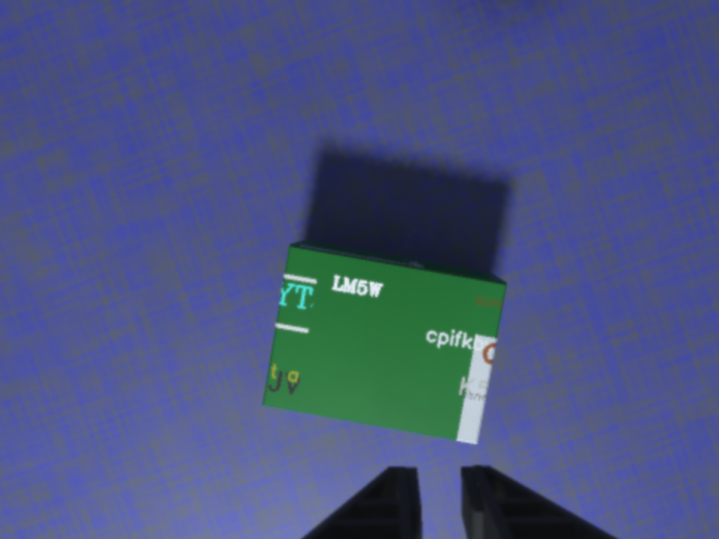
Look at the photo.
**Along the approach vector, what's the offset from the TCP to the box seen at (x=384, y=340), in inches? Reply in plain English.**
The remaining forward travel before the fingers are even with the box seen at (x=384, y=340) is 3.7 in.

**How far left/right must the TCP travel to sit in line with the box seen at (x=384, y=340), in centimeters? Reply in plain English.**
The TCP must translate sideways to align with the box seen at (x=384, y=340), by 1.2 cm left.

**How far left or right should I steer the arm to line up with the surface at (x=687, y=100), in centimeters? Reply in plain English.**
Laterally, the surface at (x=687, y=100) lies away from the gripper tips by 10.8 cm right.

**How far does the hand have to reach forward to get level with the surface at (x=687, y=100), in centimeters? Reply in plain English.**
Projected onto the approach axis, the distance from the fingertips to the surface at (x=687, y=100) comes to 13.3 cm.

